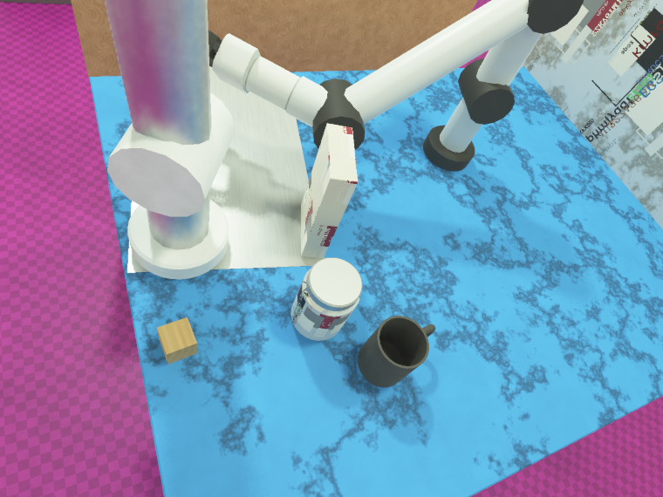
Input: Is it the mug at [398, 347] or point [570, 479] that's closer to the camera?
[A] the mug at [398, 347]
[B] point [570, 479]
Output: [A]
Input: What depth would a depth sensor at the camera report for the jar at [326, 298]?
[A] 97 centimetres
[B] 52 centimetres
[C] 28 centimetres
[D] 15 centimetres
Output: [B]
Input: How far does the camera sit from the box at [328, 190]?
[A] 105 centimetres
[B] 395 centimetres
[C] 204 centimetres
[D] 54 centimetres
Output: [D]
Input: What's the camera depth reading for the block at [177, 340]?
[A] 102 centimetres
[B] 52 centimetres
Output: [B]
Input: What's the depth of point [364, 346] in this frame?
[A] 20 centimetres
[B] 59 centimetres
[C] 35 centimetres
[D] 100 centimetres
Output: [B]
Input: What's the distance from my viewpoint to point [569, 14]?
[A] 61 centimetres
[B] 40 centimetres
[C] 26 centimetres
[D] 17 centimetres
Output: [A]
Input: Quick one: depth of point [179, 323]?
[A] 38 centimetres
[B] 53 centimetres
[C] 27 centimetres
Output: [B]
